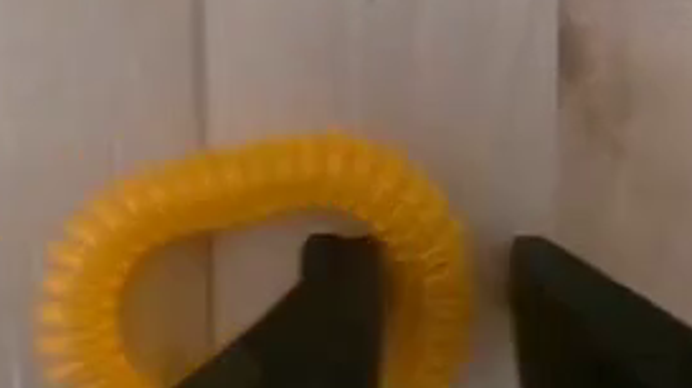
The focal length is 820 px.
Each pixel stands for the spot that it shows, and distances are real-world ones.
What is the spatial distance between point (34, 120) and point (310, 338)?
48 mm

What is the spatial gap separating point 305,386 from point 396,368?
35mm

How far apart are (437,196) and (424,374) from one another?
2.2 cm

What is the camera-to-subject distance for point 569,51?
9.7 cm

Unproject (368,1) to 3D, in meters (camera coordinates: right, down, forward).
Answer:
(0.003, -0.023, 0.096)

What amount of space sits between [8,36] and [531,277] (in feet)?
0.225

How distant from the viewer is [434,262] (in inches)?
3.83

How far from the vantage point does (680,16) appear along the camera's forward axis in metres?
0.097

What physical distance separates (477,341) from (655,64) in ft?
0.132

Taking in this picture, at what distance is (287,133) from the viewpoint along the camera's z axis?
99 millimetres

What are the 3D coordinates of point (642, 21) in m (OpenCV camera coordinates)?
(0.036, -0.021, 0.097)

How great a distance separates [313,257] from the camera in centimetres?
9.8

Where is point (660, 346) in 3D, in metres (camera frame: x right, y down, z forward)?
(0.028, 0.013, 0.073)

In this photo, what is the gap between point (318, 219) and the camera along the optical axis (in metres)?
0.101

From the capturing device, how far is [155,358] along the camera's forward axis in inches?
4.12

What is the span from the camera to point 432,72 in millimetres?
97

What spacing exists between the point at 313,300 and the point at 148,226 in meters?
0.024

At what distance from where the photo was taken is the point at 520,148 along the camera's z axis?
0.098 meters
